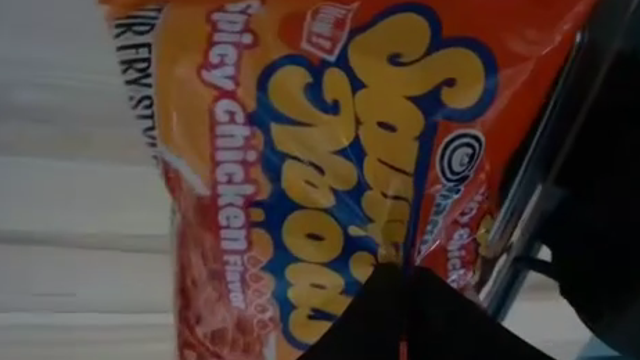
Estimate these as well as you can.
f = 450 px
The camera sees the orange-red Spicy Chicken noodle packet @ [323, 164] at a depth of 11.4 centimetres.
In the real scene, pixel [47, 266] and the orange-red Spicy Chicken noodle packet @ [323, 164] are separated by 20.4 centimetres, point to point.
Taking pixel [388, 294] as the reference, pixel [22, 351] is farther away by 19.3 centimetres.
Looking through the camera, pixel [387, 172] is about 11.0 centimetres away.
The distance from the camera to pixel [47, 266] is 25.0 centimetres.
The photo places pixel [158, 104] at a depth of 12.1 centimetres.
